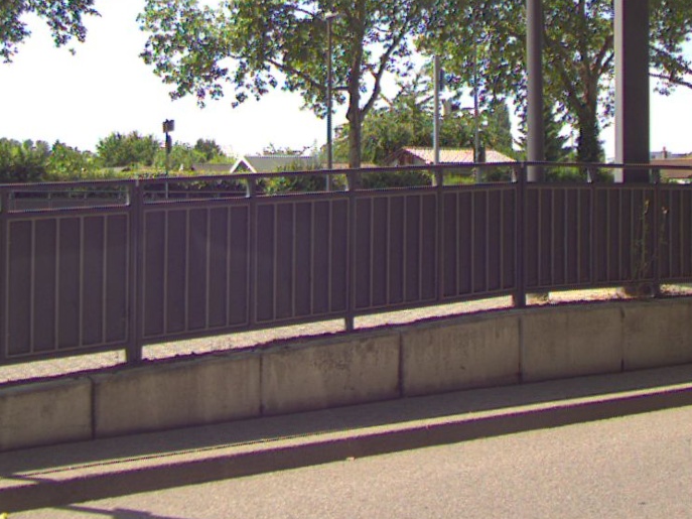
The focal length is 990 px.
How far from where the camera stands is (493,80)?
43161 millimetres

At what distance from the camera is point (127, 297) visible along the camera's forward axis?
5.13 m

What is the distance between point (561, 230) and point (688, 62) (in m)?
45.0

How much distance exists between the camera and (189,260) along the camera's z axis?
17.5 feet

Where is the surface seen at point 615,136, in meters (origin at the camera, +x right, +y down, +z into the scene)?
(2.00, -0.90, 7.70)

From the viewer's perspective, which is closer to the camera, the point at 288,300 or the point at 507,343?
the point at 288,300

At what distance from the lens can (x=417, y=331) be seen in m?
6.23

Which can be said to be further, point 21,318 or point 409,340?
point 409,340

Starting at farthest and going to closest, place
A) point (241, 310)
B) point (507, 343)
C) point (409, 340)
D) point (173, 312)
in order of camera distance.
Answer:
point (507, 343)
point (409, 340)
point (241, 310)
point (173, 312)

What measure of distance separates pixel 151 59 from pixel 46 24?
487cm

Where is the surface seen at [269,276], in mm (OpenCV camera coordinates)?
(-450, 92, 5725)

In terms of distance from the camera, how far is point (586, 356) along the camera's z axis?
7.13 metres

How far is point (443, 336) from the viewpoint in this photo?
637 centimetres

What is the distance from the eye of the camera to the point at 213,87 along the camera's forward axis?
34.2 meters

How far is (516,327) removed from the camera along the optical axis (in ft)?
22.0

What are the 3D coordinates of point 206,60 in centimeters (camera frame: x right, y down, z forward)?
(-468, -639, 3268)

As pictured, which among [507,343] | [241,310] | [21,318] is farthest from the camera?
[507,343]

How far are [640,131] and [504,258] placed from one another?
71.1 inches

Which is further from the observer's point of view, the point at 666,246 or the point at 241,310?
the point at 666,246

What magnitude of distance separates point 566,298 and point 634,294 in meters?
0.71

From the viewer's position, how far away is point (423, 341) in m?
6.20

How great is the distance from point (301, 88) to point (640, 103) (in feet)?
106

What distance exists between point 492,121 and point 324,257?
57188mm
